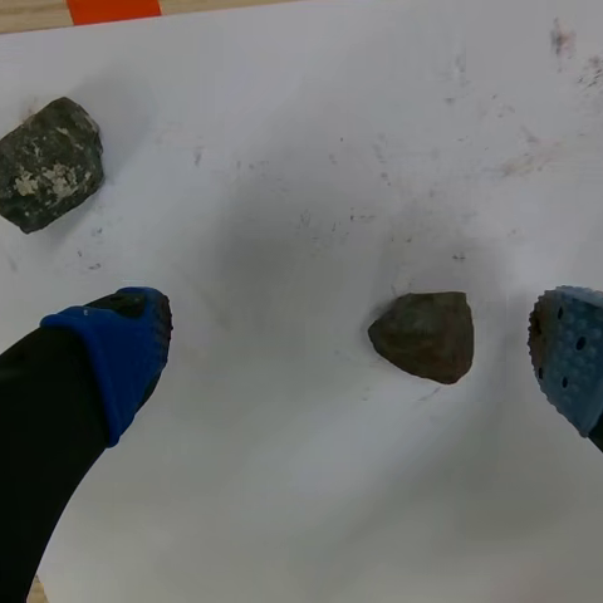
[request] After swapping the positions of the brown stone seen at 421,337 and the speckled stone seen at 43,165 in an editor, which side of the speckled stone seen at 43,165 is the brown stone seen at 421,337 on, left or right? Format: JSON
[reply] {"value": "left"}
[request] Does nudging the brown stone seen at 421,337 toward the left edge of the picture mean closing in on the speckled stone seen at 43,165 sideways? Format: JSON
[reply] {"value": "yes"}
